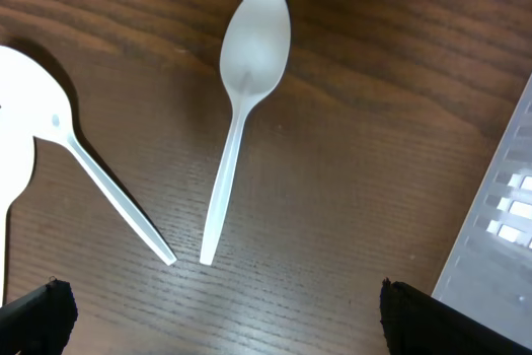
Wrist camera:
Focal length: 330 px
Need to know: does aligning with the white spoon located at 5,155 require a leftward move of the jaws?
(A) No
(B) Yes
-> (B)
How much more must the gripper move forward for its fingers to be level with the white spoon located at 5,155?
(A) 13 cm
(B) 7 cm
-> (A)
